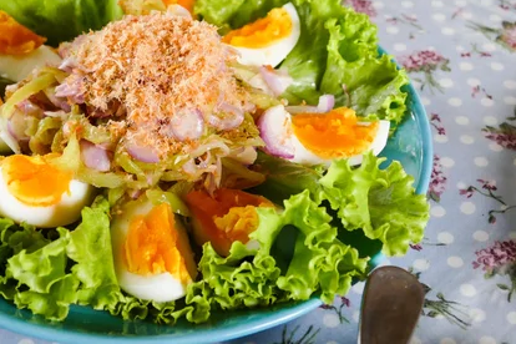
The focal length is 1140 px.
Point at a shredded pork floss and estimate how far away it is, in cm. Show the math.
Pixel: (153, 75)
Edge pixels: (71, 74), (233, 76)
Span in pixels = √((233 − 71)² + (76 − 74)²) = 162 px
Actual span ≈ 6.7 cm
Depth = focal length × actual span / span in pixels = 1140 × 6.7 / 162 = 47.1 cm
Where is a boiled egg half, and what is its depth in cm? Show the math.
Pixel: (320, 136)
Edge pixels: (261, 132), (387, 138)
Span in pixels = √((387 − 261)² + (138 − 132)²) = 126 px
Actual span ≈ 5.3 cm
Depth = focal length × actual span / span in pixels = 1140 × 5.3 / 126 = 48.0 cm
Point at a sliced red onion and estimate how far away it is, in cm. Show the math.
Pixel: (276, 132)
Edge pixels: (271, 107), (282, 157)
Span in pixels = √((282 − 271)² + (157 − 107)²) = 51 px
Actual span ≈ 2.1 cm
Depth = focal length × actual span / span in pixels = 1140 × 2.1 / 51 = 46.9 cm
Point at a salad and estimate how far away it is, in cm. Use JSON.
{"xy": [151, 141], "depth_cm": 45.9}
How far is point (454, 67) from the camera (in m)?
0.568
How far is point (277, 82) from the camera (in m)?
0.503
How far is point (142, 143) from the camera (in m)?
0.459
